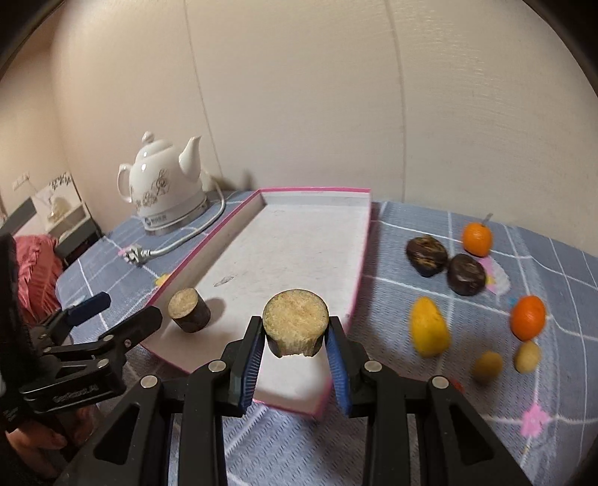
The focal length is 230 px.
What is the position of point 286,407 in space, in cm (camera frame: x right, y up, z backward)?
(-0.5, -8.2, -11.0)

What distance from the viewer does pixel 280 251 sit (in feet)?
0.897

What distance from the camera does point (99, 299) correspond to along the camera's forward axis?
0.557 feet

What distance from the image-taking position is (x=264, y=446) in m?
0.111

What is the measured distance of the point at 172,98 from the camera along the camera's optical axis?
0.391 m

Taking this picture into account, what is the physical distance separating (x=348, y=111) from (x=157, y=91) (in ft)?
1.610

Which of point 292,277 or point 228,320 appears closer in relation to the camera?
point 228,320

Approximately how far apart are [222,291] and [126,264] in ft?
0.759

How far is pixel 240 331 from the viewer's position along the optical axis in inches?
7.49

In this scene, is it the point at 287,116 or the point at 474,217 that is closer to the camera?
the point at 474,217

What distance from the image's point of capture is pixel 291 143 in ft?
1.198

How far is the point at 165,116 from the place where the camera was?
0.437 metres

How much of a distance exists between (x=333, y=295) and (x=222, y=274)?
0.128 metres

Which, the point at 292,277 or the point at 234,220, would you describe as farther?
the point at 234,220

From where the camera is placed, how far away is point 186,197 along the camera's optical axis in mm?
376

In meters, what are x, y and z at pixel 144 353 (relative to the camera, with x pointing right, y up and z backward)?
(-0.148, -0.093, -0.180)

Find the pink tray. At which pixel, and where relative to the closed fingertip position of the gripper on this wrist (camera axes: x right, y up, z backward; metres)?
(299,249), offset (0.005, 0.049, -0.140)

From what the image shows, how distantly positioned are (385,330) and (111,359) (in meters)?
0.190
